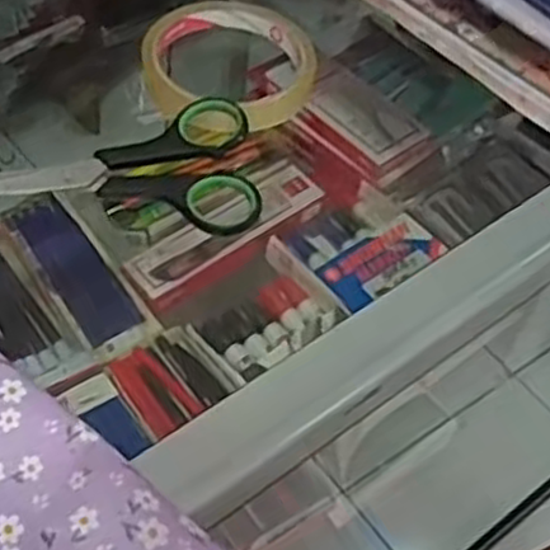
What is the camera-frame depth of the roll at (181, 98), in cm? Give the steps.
Edge pixels: (142, 65), (319, 65)
Real span across the view ≈ 9.3 cm
Span in the image = 319 - 142 = 177 px
Focal length ≈ 890 px
Distance = focal length × real span / span in the image = 890 × 9.3 / 177 = 46.8 cm
